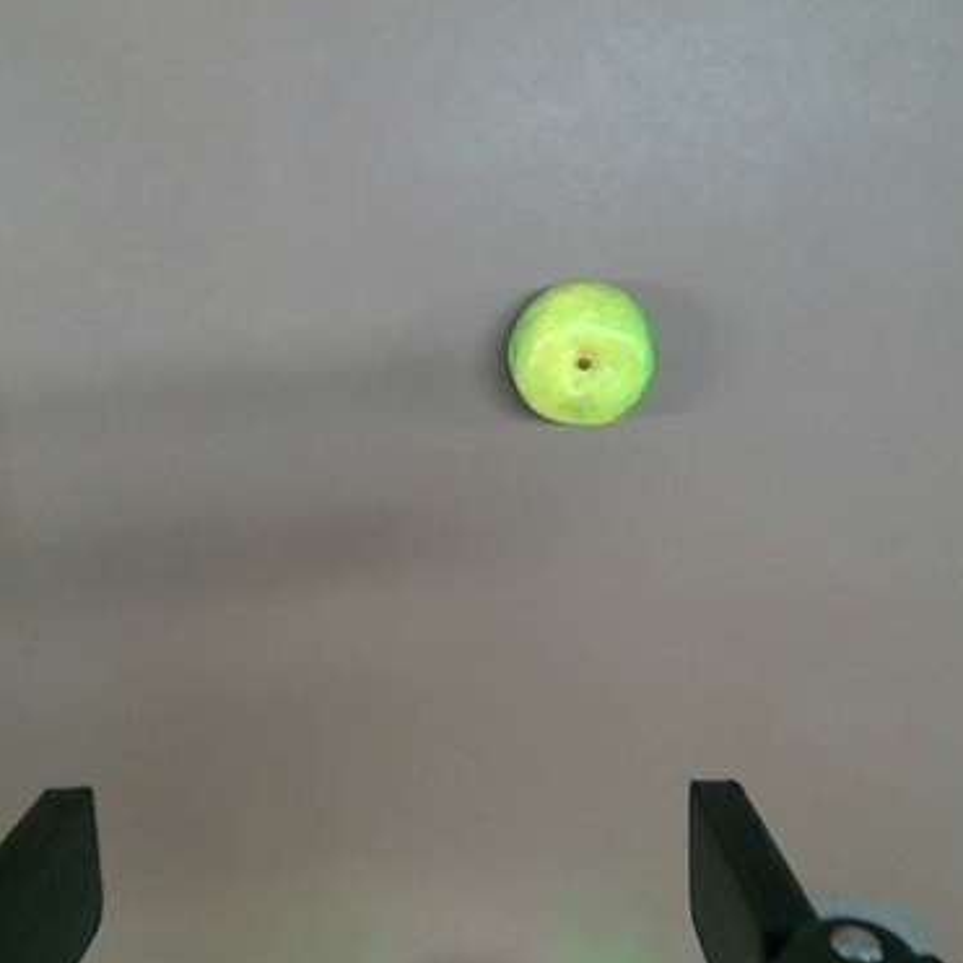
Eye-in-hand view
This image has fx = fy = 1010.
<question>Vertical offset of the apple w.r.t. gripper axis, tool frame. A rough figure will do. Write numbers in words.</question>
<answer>Sixty millimetres up.</answer>
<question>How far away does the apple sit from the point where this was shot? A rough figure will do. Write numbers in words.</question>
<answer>Five hundred forty-six millimetres.</answer>
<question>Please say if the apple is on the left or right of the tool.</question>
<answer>Right.</answer>
